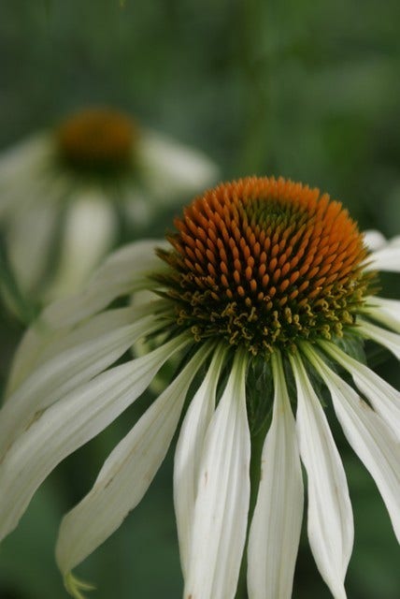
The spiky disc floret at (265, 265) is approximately thirty-four millimetres in width.
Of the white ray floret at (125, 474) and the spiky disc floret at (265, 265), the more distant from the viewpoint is the spiky disc floret.
